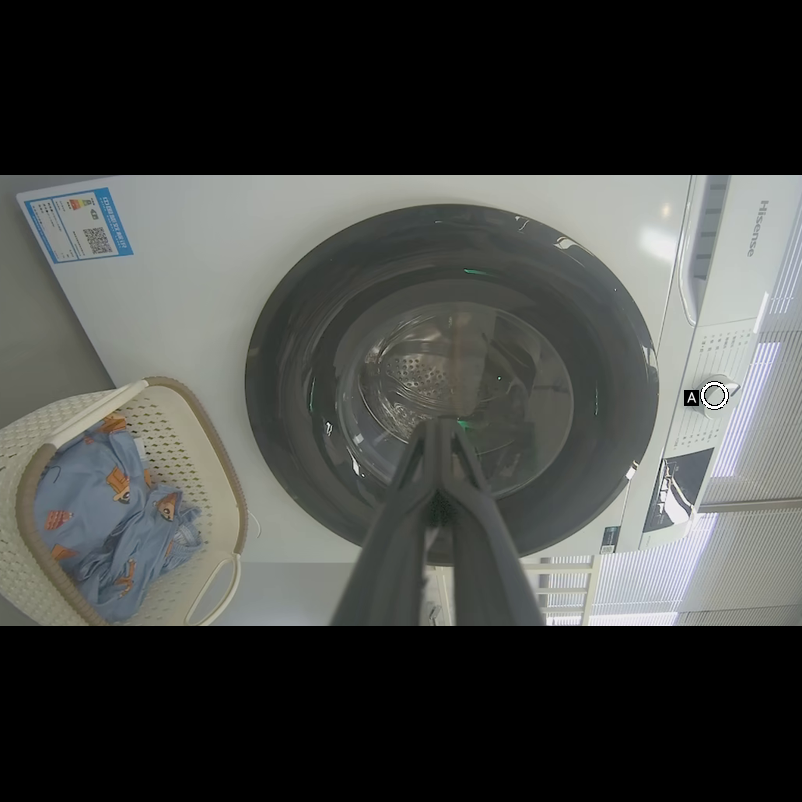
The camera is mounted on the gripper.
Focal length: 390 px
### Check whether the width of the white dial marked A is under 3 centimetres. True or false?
False

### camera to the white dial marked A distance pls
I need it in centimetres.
43 centimetres

